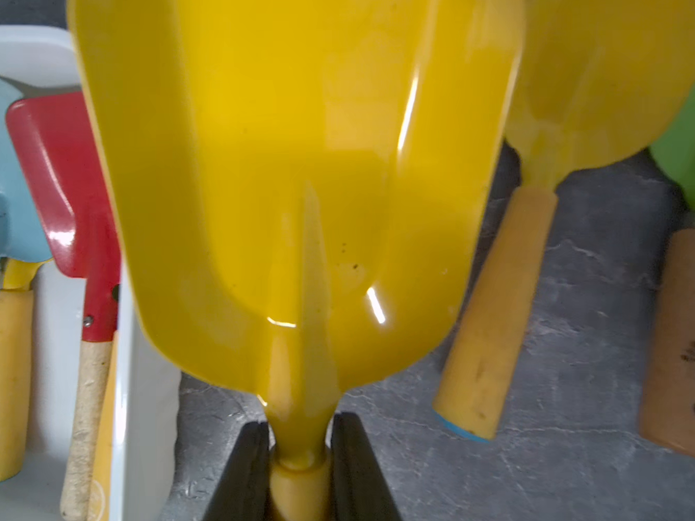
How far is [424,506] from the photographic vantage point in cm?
18.8

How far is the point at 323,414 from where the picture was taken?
0.081 meters

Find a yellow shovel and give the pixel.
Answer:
(293, 136)

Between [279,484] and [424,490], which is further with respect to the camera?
[424,490]

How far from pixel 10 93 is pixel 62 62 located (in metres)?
0.047

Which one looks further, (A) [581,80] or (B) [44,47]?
(A) [581,80]

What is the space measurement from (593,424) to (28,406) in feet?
1.019

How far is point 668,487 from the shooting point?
18.3cm

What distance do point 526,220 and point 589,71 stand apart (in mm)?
63

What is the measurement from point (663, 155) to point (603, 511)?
0.502ft

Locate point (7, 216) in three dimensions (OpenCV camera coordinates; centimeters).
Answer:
(-19.0, -2.3, 16.9)

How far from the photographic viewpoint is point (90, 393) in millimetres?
171

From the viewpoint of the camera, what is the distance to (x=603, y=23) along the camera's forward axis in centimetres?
15.6

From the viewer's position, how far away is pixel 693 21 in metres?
0.153

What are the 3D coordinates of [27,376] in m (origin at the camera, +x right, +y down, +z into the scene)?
(-0.188, 0.064, 0.182)

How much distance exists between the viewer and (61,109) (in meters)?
0.148

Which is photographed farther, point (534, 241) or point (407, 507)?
point (407, 507)

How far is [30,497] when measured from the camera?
0.606 feet
